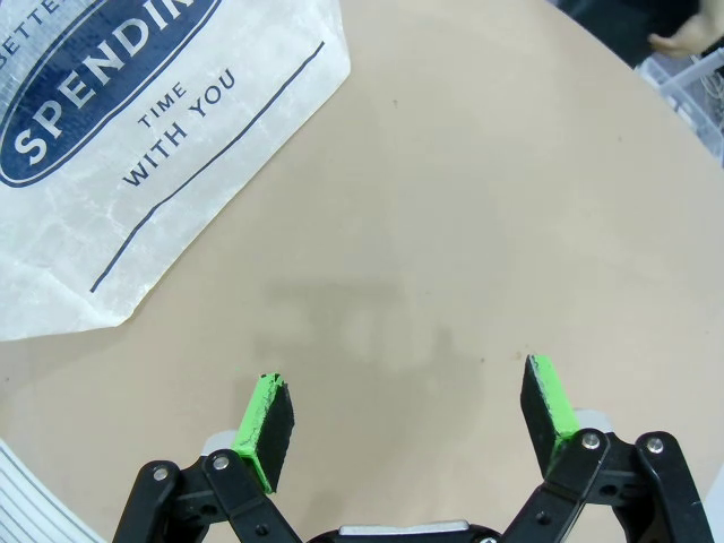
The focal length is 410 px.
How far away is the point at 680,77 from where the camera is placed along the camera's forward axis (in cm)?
125.6

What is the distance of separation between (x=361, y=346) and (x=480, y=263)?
96 millimetres

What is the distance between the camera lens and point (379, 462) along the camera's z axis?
0.24 metres

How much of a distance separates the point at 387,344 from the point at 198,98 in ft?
0.59

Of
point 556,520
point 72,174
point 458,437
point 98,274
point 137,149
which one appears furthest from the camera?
point 458,437

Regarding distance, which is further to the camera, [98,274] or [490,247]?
[490,247]

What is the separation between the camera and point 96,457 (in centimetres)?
22.4

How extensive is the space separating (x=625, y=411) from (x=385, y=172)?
0.26m

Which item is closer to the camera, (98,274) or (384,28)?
(98,274)

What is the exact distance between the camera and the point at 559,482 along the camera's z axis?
7.4cm

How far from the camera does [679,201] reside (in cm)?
29.4

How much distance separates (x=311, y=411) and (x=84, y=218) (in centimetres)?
17.1

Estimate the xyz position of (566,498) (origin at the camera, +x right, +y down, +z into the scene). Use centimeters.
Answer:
(4.2, 4.5, 7.0)

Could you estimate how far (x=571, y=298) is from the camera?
27.1cm

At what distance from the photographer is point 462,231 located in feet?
0.88

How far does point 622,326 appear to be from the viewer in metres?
0.27

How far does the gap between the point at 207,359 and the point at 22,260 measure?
0.13 metres

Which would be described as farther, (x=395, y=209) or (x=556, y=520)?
(x=395, y=209)

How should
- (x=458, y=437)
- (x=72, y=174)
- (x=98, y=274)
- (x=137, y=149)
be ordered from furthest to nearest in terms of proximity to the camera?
(x=458, y=437), (x=98, y=274), (x=137, y=149), (x=72, y=174)

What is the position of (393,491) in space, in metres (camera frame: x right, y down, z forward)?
(0.020, 0.138, 0.244)

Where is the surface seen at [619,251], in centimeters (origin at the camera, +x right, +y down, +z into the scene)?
(20.2, -2.3, 28.0)

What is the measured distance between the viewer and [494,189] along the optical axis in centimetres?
27.3

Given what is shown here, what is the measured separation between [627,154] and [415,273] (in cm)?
22.3
